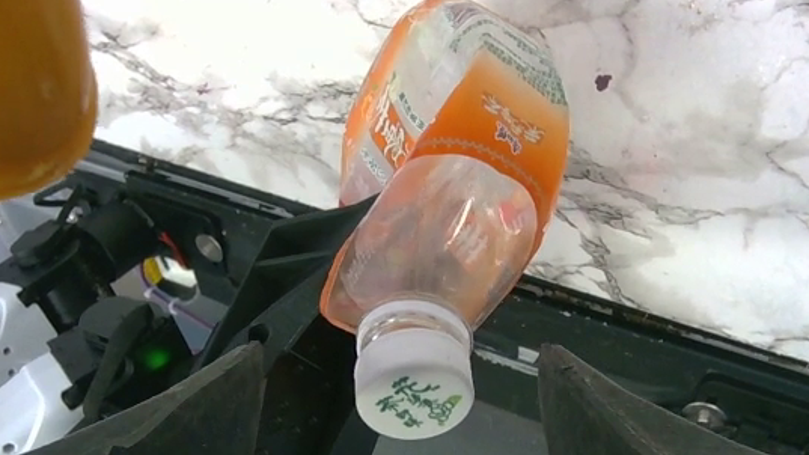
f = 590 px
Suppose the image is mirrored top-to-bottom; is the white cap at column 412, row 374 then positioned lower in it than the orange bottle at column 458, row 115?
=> No
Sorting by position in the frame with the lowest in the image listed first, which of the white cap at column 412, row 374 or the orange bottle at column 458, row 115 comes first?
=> The white cap
